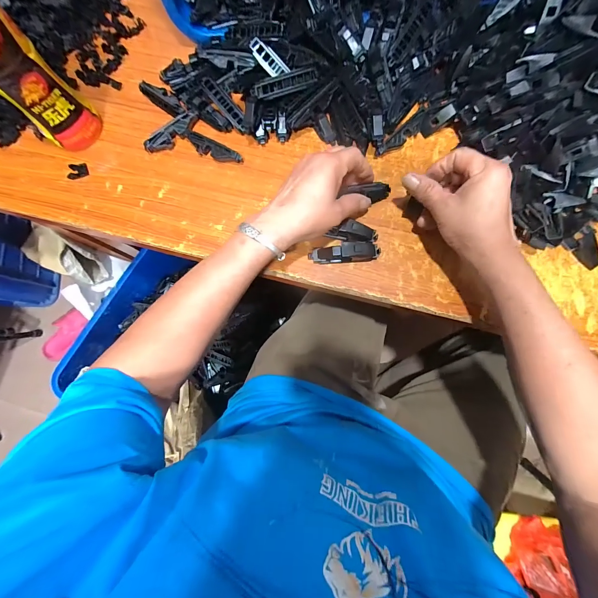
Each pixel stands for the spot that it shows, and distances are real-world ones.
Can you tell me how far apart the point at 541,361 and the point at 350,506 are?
0.662ft

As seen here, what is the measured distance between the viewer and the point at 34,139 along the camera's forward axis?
401 millimetres

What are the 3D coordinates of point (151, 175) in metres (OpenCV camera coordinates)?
(-0.195, -0.163, 0.386)

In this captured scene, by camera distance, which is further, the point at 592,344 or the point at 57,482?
the point at 592,344

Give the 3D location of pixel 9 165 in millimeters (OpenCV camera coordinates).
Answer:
(-396, -182, 400)

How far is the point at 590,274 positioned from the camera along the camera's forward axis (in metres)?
0.33

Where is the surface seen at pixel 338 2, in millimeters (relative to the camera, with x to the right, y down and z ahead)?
(48, -361, 356)

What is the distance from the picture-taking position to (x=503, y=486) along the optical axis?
0.41 m

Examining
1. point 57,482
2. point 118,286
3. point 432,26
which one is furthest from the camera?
point 118,286

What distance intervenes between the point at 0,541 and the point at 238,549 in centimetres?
12.0

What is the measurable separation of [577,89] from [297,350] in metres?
0.43

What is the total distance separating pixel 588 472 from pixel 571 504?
3.2cm

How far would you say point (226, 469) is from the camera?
0.712 ft

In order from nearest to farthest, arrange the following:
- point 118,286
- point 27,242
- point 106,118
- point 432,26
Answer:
point 432,26
point 106,118
point 118,286
point 27,242

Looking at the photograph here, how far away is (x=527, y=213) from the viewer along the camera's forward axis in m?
0.32

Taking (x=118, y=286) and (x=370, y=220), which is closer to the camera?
(x=370, y=220)

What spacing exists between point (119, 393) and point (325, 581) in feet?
0.66

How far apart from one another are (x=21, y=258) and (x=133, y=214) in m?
0.83

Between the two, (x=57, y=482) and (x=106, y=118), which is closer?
(x=57, y=482)

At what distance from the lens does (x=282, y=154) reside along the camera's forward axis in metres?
0.38

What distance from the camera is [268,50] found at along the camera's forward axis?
1.149 feet

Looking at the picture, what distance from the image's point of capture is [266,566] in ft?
0.60

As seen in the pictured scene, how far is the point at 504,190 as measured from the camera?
263mm
